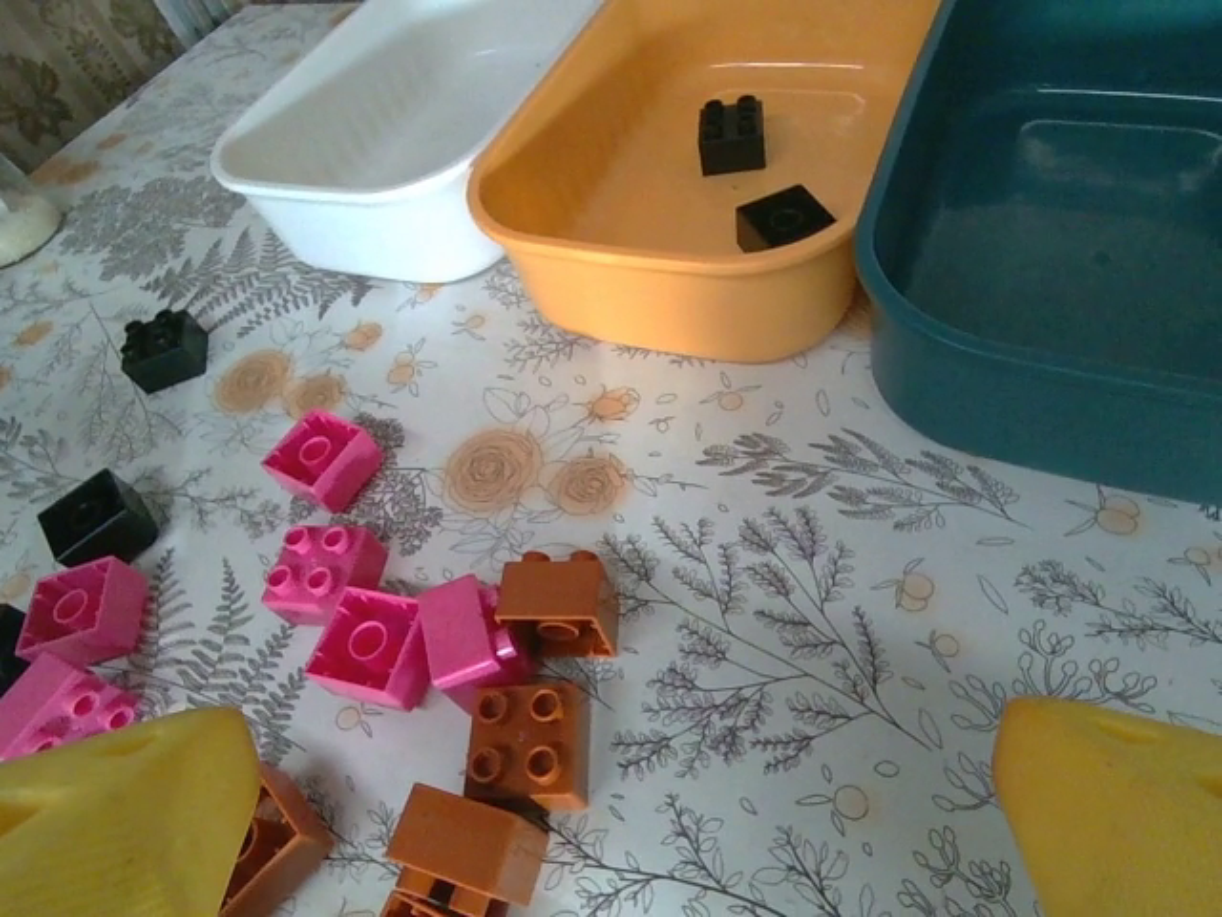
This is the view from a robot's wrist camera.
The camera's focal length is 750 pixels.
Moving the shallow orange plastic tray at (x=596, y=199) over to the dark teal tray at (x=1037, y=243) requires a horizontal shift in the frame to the right.
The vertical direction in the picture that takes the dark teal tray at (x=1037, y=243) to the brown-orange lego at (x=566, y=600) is down.
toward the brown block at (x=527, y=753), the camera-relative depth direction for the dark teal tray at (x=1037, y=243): closer
